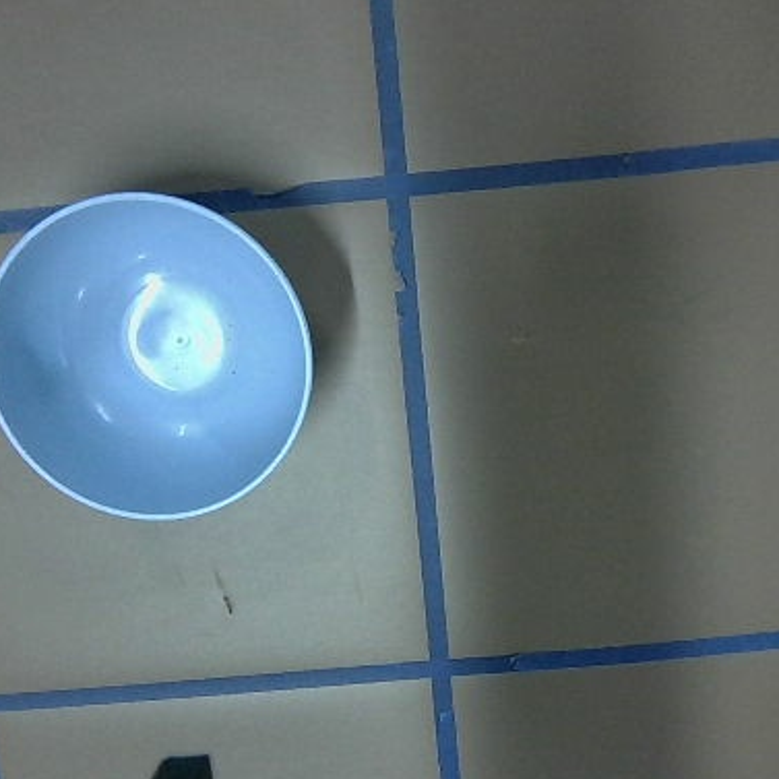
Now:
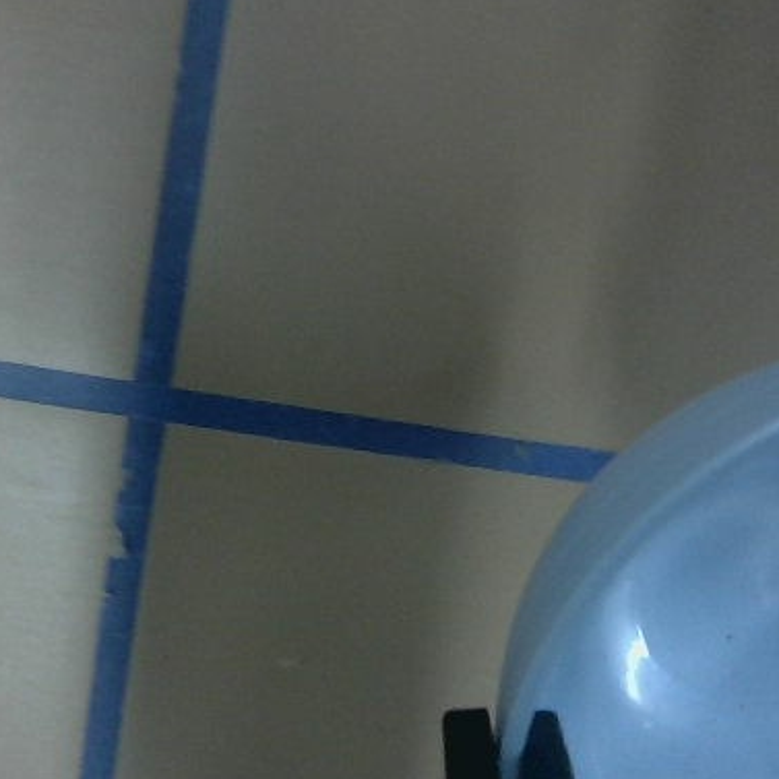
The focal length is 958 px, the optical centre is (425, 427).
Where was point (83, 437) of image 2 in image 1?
[361, 217]
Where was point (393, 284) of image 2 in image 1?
[520, 69]
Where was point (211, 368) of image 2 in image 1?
[426, 154]
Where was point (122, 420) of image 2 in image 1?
[383, 201]
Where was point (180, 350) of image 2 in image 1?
[406, 147]
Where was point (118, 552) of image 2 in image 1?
[400, 287]
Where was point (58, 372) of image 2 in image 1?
[340, 181]
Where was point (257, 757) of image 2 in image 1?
[511, 405]
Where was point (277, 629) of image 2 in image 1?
[504, 314]
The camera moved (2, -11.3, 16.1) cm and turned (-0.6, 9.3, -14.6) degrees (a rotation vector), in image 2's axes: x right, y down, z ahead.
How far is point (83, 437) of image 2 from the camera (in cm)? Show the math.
Same point in image 1: (361, 217)
Lens distortion: small
Corrected for the turn = (361, 217) rotated by (0.6, -9.3, 14.6) degrees = (261, 173)
Shift in y = 173 - 437 = -264 px
Pixels from centre = 173 - 427 = -254 px
Depth = (focal length * move down - pixels from centre * move ahead) / shift = (958 * (-11.3) - (-254) * 16.1) / (-264) = (-10825.4 - (-4089.4)) / (-264) = -6736 / (-264) = 25.5 cm
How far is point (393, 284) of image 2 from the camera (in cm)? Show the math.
Same point in image 1: (520, 69)
Lens distortion: small
Corrected for the turn = (520, 69) rotated by (0.6, -9.3, 14.6) degrees = (454, 77)
Shift in y = 77 - 284 = -207 px
Pixels from centre = 77 - 427 = -350 px
Depth = (focal length * move down - pixels from centre * move ahead) / shift = (958 * (-11.3) - (-350) * 16.1) / (-207) = (-10825.4 - (-5635)) / (-207) = -5190.4 / (-207) = 25.1 cm
